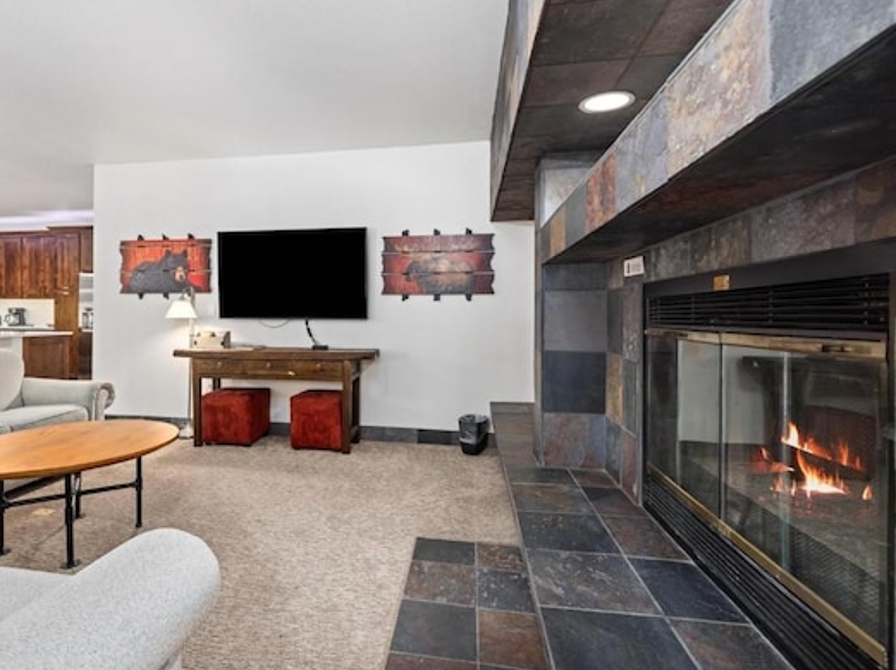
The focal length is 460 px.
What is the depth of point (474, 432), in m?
3.570
